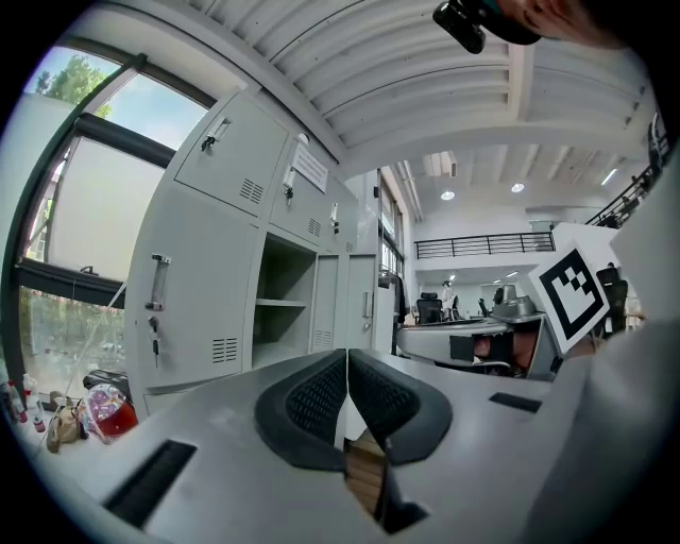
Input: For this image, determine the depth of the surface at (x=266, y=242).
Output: 56.8 centimeters.
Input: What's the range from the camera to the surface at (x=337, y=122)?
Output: 133.0 centimeters.
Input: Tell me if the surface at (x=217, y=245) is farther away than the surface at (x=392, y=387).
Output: Yes.
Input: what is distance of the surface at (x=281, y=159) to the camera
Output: 50.2 centimeters.
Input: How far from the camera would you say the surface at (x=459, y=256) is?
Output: 534.4 centimeters.
